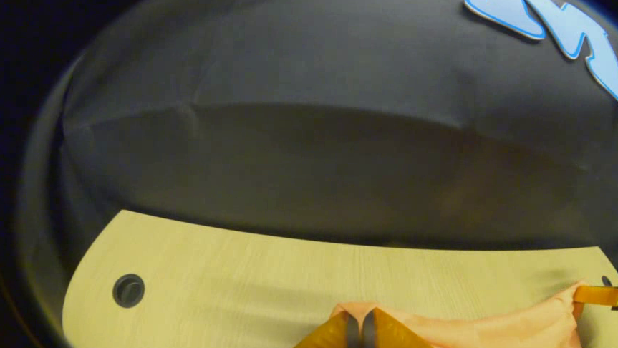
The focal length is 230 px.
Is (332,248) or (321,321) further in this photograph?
(332,248)

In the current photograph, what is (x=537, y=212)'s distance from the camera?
0.252m

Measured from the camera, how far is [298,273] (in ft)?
0.907

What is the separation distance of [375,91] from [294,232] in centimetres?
25.0

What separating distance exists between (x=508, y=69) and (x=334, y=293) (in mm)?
403

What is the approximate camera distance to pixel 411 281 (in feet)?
0.843

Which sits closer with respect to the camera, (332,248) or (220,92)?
(220,92)

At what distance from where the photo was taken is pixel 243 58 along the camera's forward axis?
23.9 centimetres

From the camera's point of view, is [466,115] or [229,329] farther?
[466,115]

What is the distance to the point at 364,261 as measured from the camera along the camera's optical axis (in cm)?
29.6

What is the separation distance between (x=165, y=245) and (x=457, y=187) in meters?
0.458

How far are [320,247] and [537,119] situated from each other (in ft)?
1.302

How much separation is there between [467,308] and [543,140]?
0.309m

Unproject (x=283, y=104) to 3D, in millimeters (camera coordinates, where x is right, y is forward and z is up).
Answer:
(-32, 257, 93)

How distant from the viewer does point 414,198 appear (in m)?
0.286

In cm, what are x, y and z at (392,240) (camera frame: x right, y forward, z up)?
(12.9, 32.6, -11.7)

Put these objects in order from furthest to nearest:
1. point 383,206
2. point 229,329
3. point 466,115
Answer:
point 383,206
point 466,115
point 229,329

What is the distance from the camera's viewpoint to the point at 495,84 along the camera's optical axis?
197 mm

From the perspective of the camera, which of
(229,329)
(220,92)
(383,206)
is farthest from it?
(383,206)

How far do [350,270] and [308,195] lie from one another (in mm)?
129

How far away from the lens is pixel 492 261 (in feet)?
0.903

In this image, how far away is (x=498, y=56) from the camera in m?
0.179

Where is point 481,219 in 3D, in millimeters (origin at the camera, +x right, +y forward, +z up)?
(272, 282, -74)
